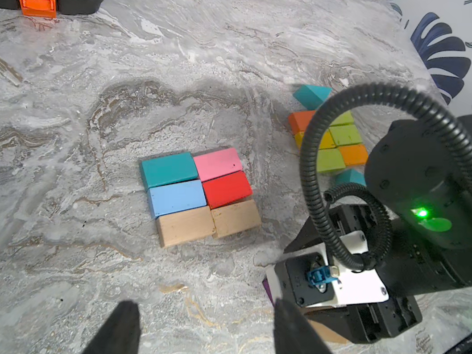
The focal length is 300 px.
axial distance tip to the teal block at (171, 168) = 22.7cm
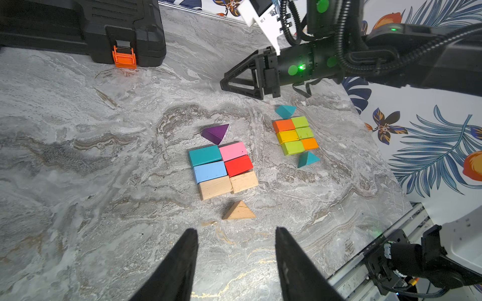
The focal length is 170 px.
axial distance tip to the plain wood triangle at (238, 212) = 15.7cm
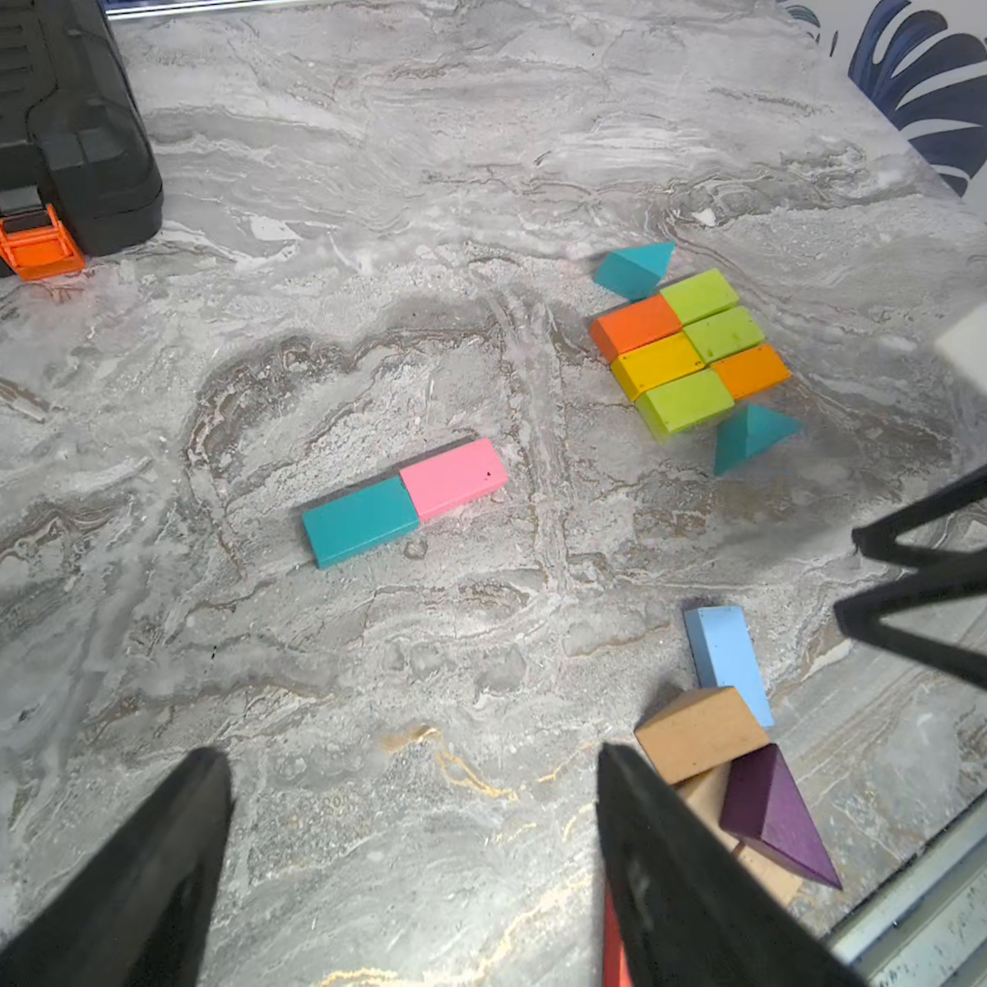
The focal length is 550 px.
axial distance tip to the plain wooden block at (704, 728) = 13.2cm
